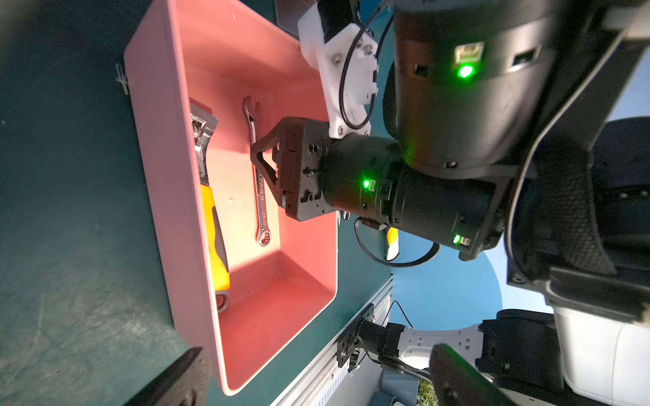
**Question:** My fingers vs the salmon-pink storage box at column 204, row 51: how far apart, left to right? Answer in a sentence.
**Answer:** With respect to the gripper tips, the lateral displacement of the salmon-pink storage box is 3.4 inches to the left.

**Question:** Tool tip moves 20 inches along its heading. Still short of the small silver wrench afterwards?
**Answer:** No

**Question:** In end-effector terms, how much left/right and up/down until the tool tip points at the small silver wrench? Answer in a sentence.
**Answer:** Relative to where the gripper currently aims, the small silver wrench lies 2.9 inches to the left and 2.7 inches up.

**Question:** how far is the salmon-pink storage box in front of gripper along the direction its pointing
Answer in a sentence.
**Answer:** The forward offset of the salmon-pink storage box from the gripper's fingertips along the approach axis is 5.3 inches.

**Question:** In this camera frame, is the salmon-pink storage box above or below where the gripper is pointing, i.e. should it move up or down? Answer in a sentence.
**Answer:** In the camera picture, the jaws need to travel toward the salmon-pink storage box by going up.

